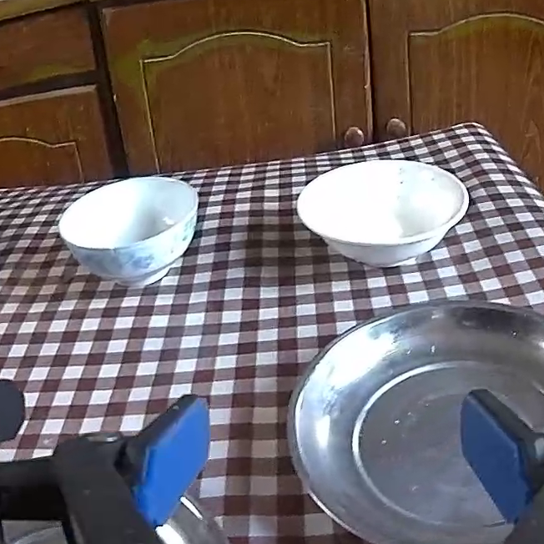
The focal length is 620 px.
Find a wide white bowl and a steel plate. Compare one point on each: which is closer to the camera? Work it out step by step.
Wide white bowl: at (375, 210), depth ≈ 59.5 cm
Steel plate: at (375, 410), depth ≈ 39.0 cm
Depths: 39.0 < 59.5
Answer: steel plate
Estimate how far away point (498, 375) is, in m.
0.41
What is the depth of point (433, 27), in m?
0.79
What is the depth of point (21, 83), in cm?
82.8
